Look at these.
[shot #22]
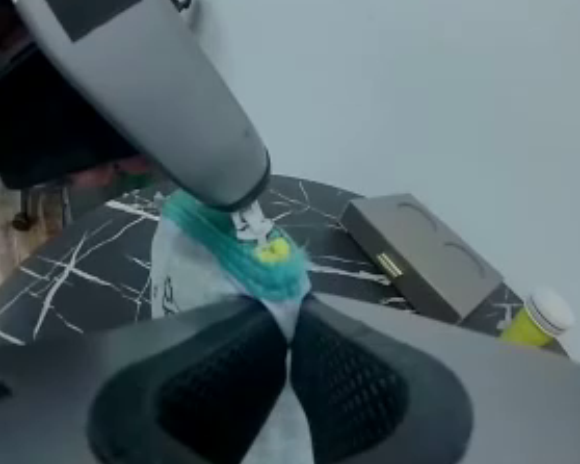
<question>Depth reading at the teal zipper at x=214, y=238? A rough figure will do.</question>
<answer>117 mm</answer>
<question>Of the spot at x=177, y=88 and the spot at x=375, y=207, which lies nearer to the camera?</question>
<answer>the spot at x=177, y=88</answer>
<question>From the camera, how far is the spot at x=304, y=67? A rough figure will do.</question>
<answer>766 mm</answer>
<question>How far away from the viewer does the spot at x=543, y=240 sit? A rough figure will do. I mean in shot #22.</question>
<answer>504 mm</answer>
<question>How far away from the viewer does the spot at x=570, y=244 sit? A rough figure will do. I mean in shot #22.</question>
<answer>472 mm</answer>
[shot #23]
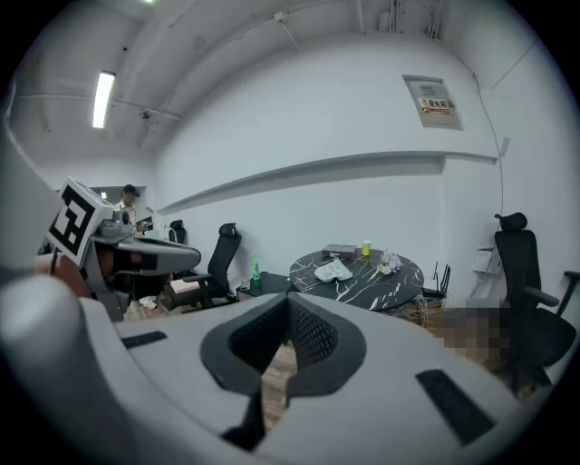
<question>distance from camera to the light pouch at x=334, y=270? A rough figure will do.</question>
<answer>675 mm</answer>
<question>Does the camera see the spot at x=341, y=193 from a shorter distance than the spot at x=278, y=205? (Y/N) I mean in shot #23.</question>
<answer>Y</answer>
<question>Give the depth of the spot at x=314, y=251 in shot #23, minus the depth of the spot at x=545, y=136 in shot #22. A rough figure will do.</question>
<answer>863 mm</answer>
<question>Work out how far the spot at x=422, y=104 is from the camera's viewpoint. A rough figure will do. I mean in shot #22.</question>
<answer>587 mm</answer>
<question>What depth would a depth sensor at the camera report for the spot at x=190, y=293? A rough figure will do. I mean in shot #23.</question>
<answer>1051 mm</answer>
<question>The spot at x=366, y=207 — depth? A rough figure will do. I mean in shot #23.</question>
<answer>1067 mm</answer>
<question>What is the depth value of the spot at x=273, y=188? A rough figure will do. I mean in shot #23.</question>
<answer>1392 mm</answer>
